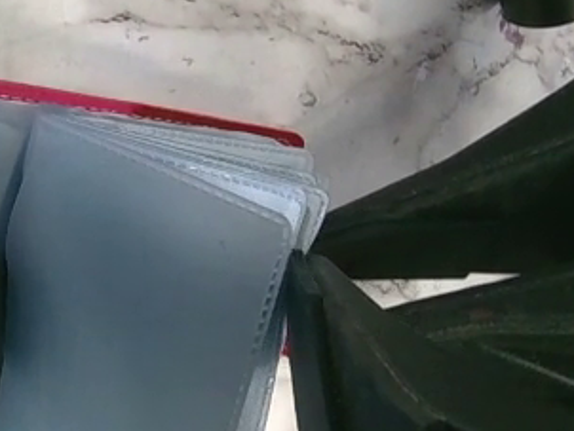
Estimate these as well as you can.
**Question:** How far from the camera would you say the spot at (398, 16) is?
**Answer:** About 218 millimetres from the camera.

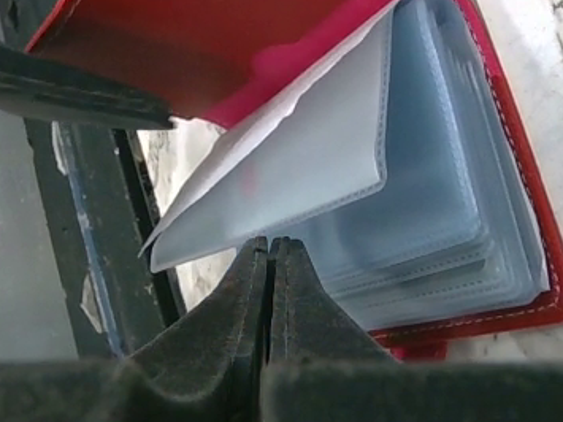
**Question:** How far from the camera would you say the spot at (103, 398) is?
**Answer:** About 35 millimetres from the camera.

